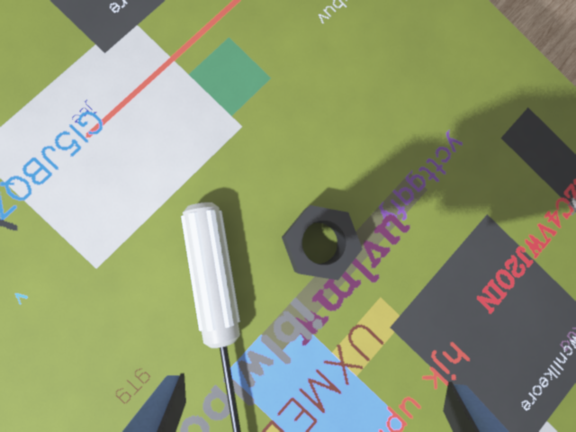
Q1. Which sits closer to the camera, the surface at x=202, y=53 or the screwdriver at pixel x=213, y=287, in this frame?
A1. the screwdriver at pixel x=213, y=287

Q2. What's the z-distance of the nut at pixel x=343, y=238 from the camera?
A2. ~0.222 m

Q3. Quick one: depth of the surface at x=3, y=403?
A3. ~0.209 m

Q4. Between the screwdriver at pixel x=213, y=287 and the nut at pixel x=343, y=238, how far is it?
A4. ~0.077 m

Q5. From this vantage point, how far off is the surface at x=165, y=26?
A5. ~0.236 m

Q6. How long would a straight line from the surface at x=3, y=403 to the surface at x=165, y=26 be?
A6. ~0.232 m

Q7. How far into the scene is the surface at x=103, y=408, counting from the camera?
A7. ~0.214 m

